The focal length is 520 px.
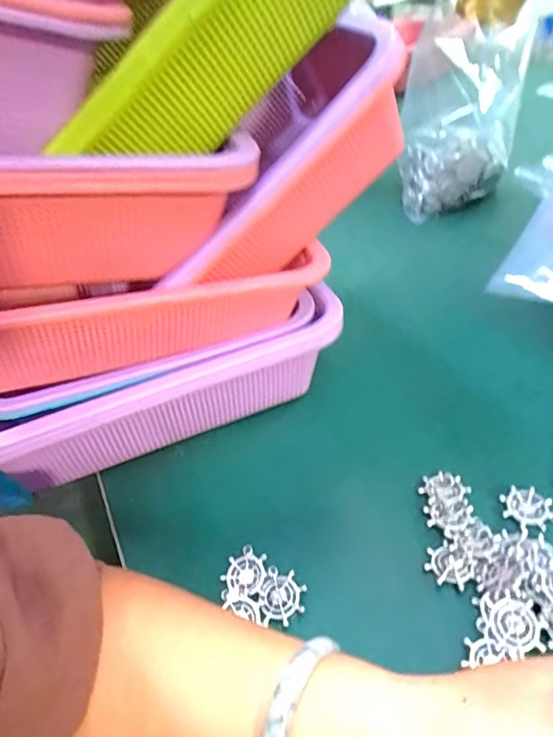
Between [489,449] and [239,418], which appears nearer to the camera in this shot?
[489,449]

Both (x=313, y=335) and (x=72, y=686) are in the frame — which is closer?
(x=72, y=686)

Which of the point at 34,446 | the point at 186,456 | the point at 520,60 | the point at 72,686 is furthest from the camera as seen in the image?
the point at 520,60

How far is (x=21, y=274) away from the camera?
31.0 centimetres

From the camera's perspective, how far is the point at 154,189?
27.9 cm

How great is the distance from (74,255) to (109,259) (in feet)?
0.069

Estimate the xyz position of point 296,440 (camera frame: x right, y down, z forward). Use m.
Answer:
(0.016, 0.059, 0.427)

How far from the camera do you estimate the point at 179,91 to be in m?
0.318

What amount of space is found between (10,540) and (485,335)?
45.0 centimetres

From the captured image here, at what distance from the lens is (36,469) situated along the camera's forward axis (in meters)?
0.375

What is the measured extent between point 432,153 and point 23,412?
24.04 inches

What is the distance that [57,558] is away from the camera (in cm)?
26.1

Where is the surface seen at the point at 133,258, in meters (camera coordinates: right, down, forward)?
(-0.091, -0.070, 0.329)

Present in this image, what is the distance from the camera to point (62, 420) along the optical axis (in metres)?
0.340

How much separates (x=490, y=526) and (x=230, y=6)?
35.1 centimetres

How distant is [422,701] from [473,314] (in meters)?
0.430

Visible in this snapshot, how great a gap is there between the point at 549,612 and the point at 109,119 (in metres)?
0.358

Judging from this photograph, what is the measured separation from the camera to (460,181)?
0.696 m

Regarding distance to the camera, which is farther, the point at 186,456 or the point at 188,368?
the point at 186,456

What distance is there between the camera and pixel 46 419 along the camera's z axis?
1.117 feet

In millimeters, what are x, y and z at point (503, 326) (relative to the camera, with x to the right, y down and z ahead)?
(228, -42, 537)

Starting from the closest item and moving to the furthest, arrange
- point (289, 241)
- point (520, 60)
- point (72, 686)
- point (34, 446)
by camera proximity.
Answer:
point (72, 686)
point (34, 446)
point (289, 241)
point (520, 60)

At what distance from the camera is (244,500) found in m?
0.391
